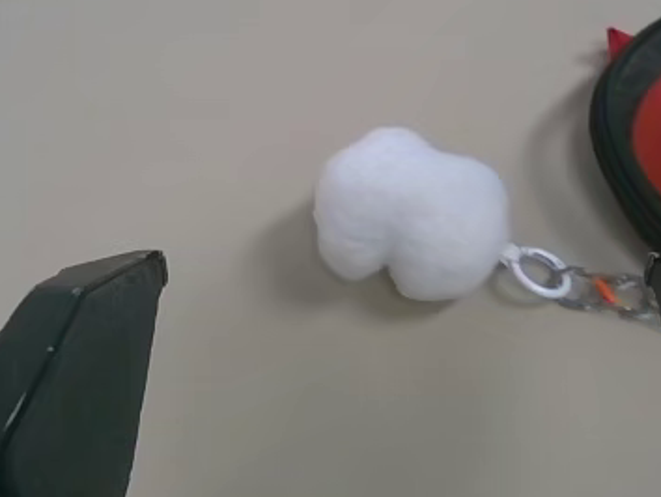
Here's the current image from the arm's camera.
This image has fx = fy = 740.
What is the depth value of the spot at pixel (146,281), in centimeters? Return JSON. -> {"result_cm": 9.8}
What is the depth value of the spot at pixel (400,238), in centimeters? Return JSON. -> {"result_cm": 23.0}
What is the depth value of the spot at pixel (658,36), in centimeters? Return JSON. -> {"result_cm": 29.5}
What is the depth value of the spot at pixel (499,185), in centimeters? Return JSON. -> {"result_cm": 24.2}
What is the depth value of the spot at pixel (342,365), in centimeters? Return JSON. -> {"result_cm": 23.1}
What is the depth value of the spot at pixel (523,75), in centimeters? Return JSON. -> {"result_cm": 31.3}
